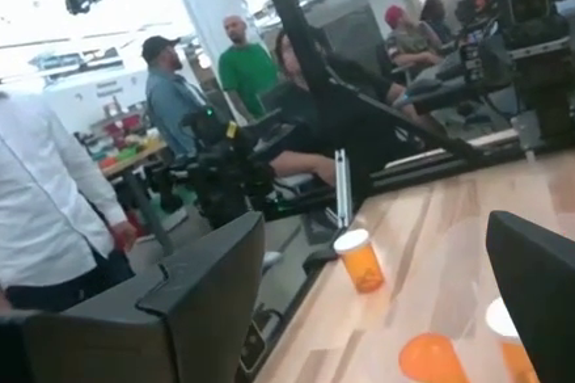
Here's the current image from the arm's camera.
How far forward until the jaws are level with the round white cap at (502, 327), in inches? 5.0 in
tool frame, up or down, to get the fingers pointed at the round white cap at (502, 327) Down
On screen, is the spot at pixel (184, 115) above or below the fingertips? Above
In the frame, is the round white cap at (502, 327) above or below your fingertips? Below
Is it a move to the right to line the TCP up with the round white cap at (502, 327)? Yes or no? Yes
